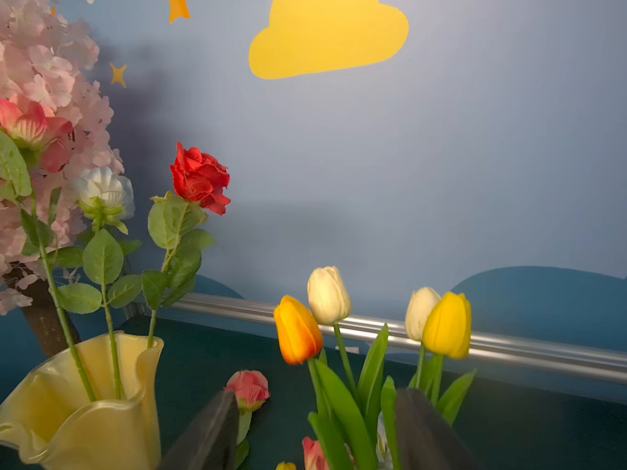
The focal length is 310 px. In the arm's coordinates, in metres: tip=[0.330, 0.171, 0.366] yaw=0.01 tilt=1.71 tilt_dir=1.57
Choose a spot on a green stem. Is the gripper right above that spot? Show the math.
Green stem: pixel (354, 391)
Going straight down, the gripper lands: below the picture
Error right in the picture ≈ 0.020 m
Error up in the picture ≈ 0.134 m
Picture right, in the arm's axes = (cos(yaw), sin(yaw)) = (cos(0.01), sin(0.01)) = (1.000, 0.010)
Picture up, in the arm's axes = (-sin(yaw), cos(yaw)) = (-0.010, 1.000)
Move = error right · picture right + error up · picture up = 0.020 · (1.000, 0.010) + 0.134 · (-0.010, 1.000) = (0.019, 0.134) m
New position = tip + move = (0.330, 0.171) + (0.019, 0.134) = (0.349, 0.305) m
Length of the move = √(0.019² + 0.134²) = 0.135 m
Lined up (within 0.02 m)? 0.135 ≥ 0.02, so no
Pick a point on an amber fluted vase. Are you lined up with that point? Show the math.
Amber fluted vase: pixel (94, 444)
Going straight down, the gripper lands: below the picture
Error right in the picture ≈ -0.226 m
Error up in the picture ≈ 0.143 m
Picture right, in the arm's axes = (cos(yaw), sin(yaw)) = (cos(0.01), sin(0.01)) = (1.000, 0.010)
Picture up, in the arm's axes = (-sin(yaw), cos(yaw)) = (-0.010, 1.000)
Move = error right · picture right + error up · picture up = -0.226 · (1.000, 0.010) + 0.143 · (-0.010, 1.000) = (-0.227, 0.141) m
New position = tip + move = (0.330, 0.171) + (-0.227, 0.141) = (0.103, 0.312) m
Length of the move = √((-0.227)² + 0.141²) = 0.267 m
Lined up (within 0.02 m)? 0.267 ≥ 0.02, so no
